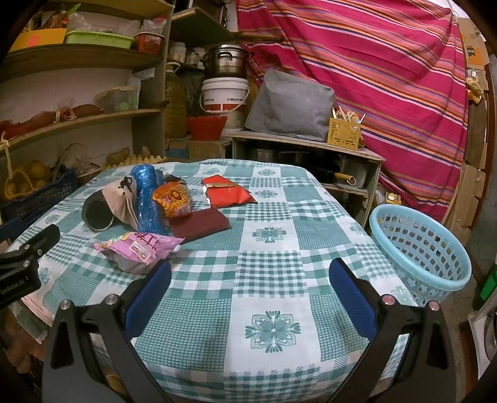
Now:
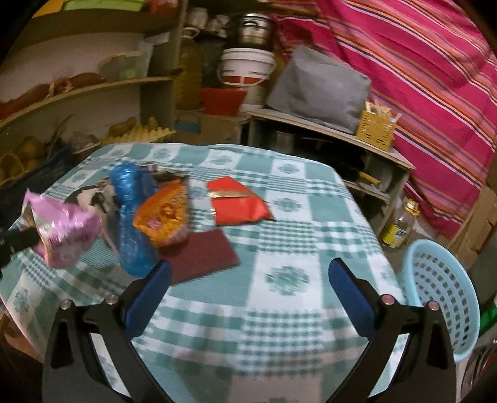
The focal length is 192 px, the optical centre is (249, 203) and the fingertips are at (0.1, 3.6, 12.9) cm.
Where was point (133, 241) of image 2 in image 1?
[149, 212]
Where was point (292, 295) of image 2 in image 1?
[274, 242]
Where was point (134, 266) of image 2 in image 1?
[151, 229]
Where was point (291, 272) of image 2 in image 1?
[272, 230]
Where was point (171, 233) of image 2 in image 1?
[179, 207]
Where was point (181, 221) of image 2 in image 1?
[185, 201]
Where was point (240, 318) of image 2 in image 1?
[235, 256]
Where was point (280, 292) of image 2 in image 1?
[264, 241]
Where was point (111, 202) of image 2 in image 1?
[135, 187]
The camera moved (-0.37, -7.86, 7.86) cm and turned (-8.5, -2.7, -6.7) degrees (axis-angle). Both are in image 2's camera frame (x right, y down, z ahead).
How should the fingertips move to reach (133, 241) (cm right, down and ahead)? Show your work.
In image 1: (149, 212)
Lens distortion: too large to triangulate
Estimated depth ≈ 16.8 cm
Right of the camera ≈ -11.9 cm
Down from the camera ≈ 3.9 cm
From the fingertips = (right, down, depth) - fingertips = (-11.9, 3.9, 16.8) - (0.1, 3.6, 12.9) = (-12.0, 0.3, 3.9) cm
Between the fingers? no
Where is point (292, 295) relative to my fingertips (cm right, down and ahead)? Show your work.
In image 1: (274, 242)
Lens distortion: too large to triangulate
Estimated depth ≈ 18.3 cm
Right of the camera ≈ 4.6 cm
Down from the camera ≈ 9.9 cm
From the fingertips = (right, down, depth) - fingertips = (4.6, 9.9, 18.3) - (0.1, 3.6, 12.9) = (4.5, 6.3, 5.4) cm
Between the fingers? no
